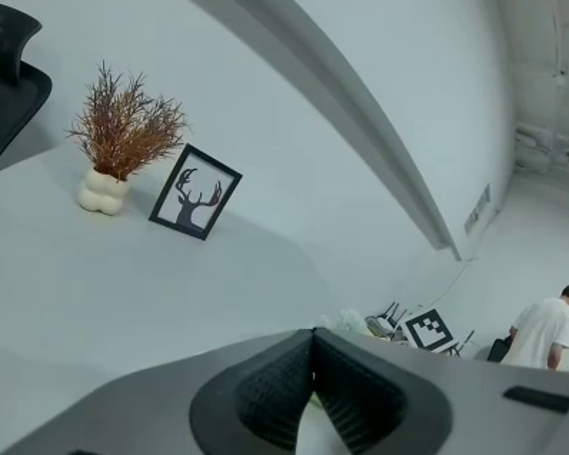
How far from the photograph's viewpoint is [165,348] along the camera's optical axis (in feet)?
0.804

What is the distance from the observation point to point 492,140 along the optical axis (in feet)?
4.302

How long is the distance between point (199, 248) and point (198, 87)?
534mm

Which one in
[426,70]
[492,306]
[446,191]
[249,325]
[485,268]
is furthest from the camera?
[485,268]

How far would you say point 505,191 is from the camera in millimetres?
1972

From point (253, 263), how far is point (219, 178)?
256 millimetres

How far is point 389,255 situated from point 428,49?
1.413 m

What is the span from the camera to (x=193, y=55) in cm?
57.8

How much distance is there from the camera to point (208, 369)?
0.070 meters

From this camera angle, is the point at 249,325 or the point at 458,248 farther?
the point at 458,248

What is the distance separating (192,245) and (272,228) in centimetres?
53.7

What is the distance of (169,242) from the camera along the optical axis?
459mm

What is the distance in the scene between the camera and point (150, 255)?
1.260 ft

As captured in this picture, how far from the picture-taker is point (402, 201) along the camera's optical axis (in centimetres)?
135.6

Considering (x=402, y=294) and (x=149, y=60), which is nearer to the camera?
(x=149, y=60)

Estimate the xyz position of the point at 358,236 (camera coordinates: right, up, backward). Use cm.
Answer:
(46.9, -6.0, -132.2)

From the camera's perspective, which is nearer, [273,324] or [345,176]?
[273,324]

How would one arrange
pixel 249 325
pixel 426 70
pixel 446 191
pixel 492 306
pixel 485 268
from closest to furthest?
pixel 249 325 → pixel 426 70 → pixel 446 191 → pixel 492 306 → pixel 485 268

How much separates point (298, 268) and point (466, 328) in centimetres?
254.6

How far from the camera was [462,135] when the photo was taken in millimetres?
1085

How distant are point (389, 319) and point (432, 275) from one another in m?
0.831

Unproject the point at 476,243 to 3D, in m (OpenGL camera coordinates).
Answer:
(2.430, -0.211, -2.113)

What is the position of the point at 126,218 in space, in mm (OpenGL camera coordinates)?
(-347, 20, -427)
